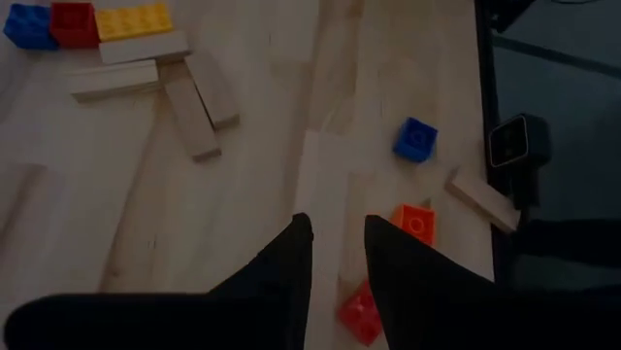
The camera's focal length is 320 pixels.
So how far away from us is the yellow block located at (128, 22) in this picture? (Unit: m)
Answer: ~0.290 metres
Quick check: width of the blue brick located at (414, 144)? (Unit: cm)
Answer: ~3.5 centimetres
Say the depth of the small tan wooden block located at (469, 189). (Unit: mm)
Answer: ~302 millimetres
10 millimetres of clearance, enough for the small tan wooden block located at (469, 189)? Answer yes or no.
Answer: no
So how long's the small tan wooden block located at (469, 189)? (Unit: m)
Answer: ~0.077 metres
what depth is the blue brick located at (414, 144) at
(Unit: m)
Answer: ~0.298 metres
